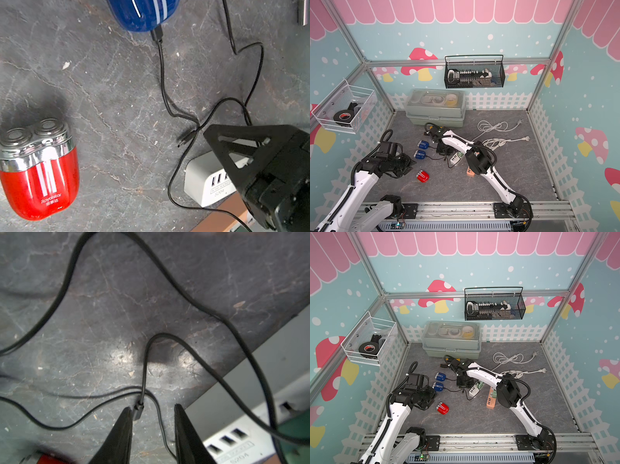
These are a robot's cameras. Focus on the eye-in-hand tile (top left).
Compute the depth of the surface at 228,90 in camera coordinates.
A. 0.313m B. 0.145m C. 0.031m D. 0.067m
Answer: A.
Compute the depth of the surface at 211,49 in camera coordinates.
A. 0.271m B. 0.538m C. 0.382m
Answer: A.
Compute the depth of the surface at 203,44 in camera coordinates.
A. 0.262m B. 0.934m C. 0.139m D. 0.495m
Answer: A.
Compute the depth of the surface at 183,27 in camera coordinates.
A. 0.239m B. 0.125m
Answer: A.
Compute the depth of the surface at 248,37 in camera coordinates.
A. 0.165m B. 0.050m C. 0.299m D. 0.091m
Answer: C.
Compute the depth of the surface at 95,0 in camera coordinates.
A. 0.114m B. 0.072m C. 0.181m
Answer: C.
